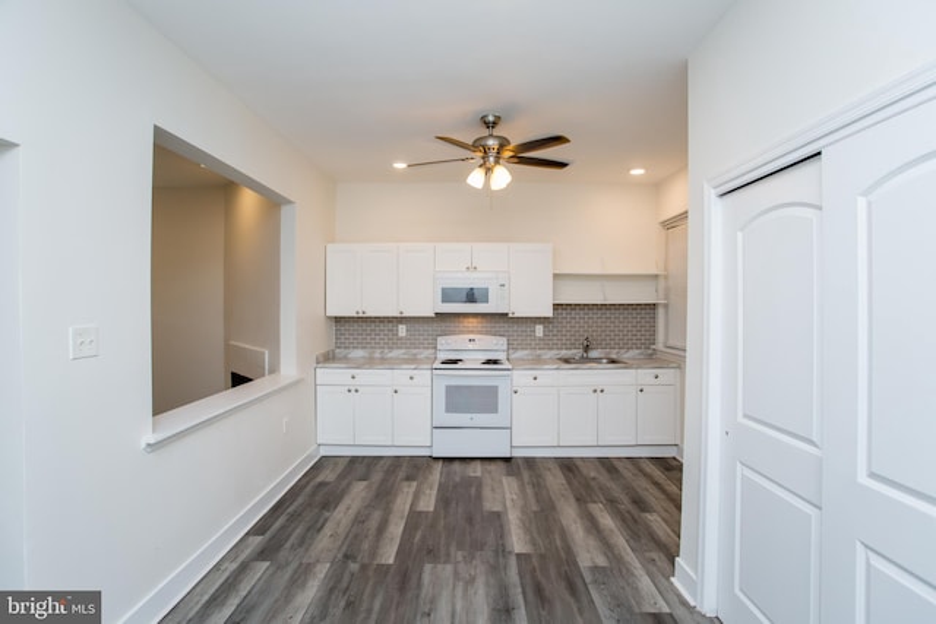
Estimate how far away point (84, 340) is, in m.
1.524
